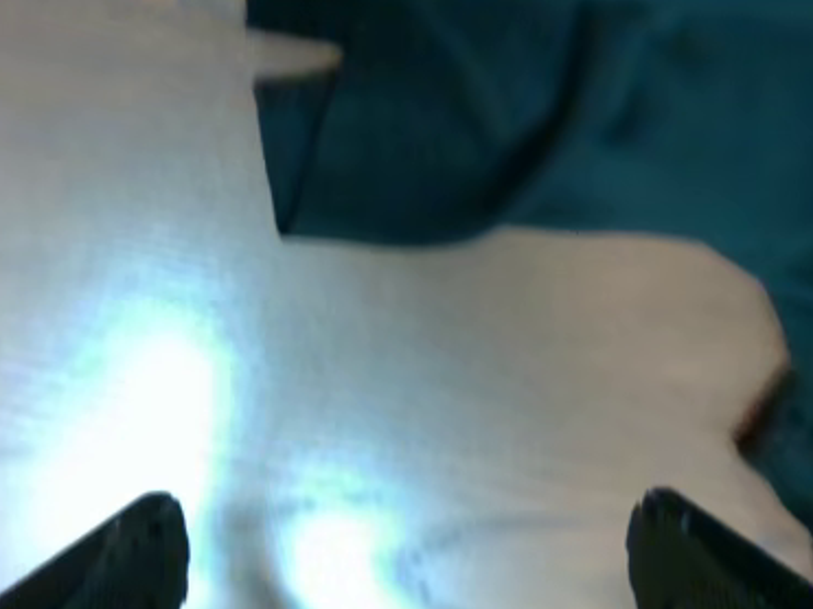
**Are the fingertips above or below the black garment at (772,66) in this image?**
Below

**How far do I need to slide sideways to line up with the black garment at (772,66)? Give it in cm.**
Right: 15.1 centimetres

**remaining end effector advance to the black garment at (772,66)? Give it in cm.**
23.3 centimetres

